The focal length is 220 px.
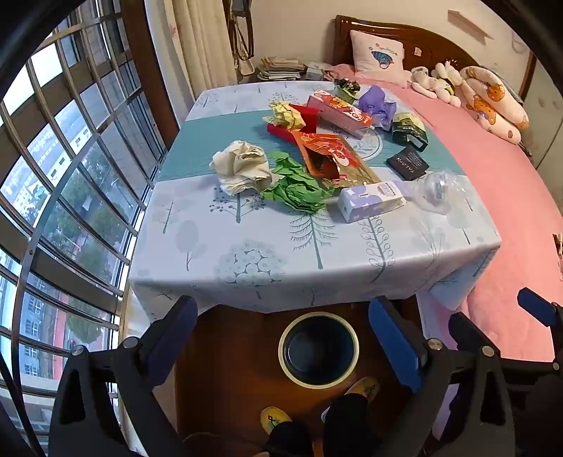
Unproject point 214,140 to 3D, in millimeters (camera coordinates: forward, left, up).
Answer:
(400, 135, 199)

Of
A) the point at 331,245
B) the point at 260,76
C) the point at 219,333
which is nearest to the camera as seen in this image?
the point at 331,245

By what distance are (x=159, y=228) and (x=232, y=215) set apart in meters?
0.118

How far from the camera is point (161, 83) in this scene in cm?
58.2

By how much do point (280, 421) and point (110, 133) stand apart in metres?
1.156

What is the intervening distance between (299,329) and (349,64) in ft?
5.201

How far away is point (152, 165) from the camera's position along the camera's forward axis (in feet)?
2.559

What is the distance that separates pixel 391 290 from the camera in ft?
1.136

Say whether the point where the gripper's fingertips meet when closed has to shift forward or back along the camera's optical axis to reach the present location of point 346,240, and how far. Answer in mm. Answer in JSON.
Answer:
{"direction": "forward", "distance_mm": 142}

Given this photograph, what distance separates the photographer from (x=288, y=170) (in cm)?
27.8

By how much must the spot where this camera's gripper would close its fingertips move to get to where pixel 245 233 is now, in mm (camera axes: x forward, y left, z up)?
(152, 45, 40)

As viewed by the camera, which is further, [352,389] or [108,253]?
[352,389]

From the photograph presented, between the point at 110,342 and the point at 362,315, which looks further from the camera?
the point at 362,315

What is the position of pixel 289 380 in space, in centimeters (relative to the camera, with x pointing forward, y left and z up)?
(71.3, -3.3, -55.6)

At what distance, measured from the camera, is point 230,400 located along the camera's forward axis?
66.8 centimetres

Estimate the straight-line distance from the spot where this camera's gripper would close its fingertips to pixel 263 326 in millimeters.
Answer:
777

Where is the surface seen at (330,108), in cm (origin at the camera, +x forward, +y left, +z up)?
(36.6, -9.9, 25.6)

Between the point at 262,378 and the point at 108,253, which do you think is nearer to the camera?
the point at 108,253

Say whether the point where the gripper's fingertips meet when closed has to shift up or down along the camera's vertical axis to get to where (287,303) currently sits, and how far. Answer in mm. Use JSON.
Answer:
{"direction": "down", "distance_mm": 73}

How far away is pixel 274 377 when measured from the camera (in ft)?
2.370

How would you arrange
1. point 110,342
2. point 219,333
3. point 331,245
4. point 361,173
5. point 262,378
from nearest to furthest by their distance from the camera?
point 331,245 → point 361,173 → point 110,342 → point 262,378 → point 219,333

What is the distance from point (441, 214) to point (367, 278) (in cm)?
18.0

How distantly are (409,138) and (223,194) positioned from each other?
1.296ft

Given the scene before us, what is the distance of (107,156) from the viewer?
486mm

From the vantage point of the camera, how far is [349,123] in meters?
0.372

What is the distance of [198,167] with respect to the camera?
14.14 inches

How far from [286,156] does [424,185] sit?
262 mm
